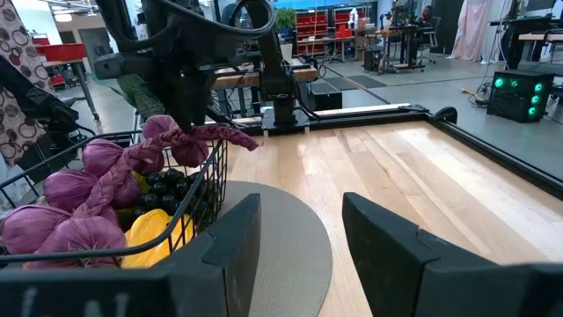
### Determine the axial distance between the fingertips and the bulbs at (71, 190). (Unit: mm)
approx. 147 mm

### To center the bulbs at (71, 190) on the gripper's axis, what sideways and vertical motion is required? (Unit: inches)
left by 8.5 in and down by 2.8 in

